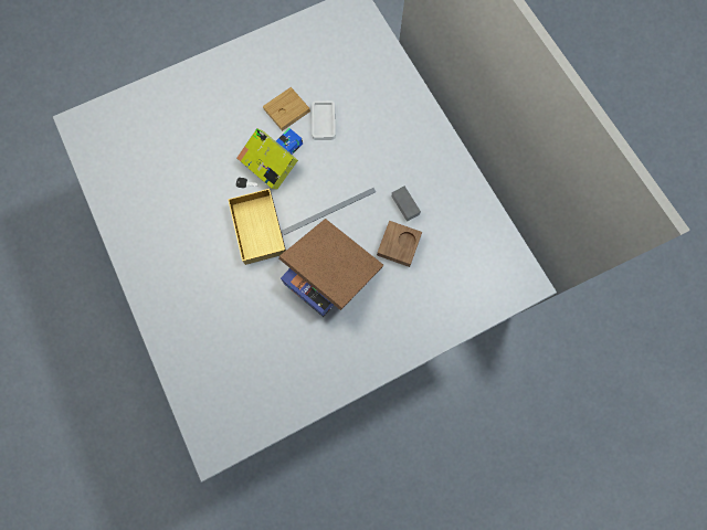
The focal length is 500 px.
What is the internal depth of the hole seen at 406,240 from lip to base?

Around 1.2 centimetres.

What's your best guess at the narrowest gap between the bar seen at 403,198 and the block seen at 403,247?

Around 2.0 centimetres.

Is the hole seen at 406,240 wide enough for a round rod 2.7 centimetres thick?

Yes.

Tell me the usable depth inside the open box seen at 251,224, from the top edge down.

Around 3.3 centimetres.

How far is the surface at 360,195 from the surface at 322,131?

Around 18.9 centimetres.

